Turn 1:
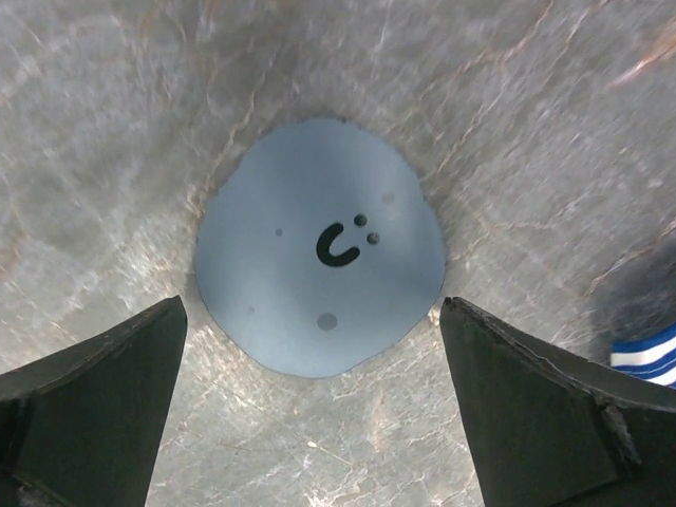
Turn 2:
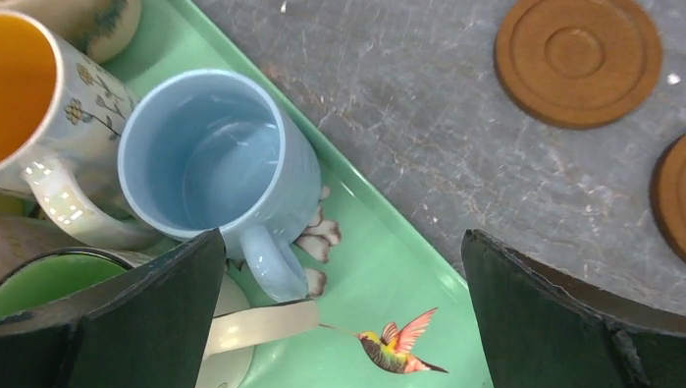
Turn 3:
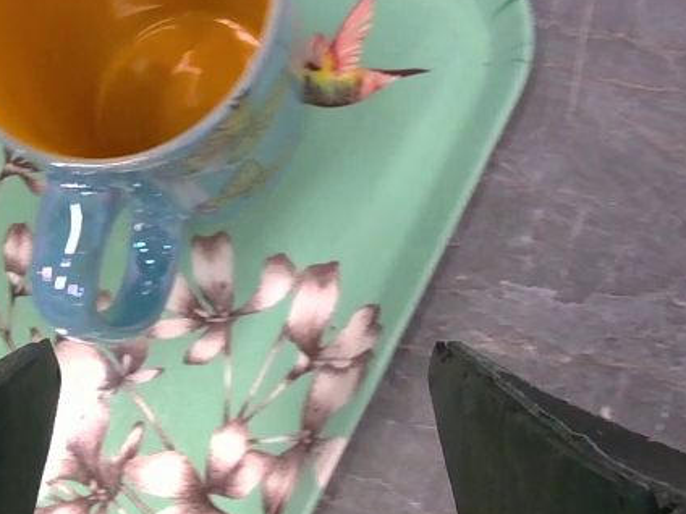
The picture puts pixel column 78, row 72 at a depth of 0.237 m.
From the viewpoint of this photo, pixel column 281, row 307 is 0.266 m away.
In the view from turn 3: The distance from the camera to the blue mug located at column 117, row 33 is 0.249 m.
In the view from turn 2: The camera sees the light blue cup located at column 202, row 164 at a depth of 0.297 m.
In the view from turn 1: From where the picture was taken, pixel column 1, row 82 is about 0.133 m away.
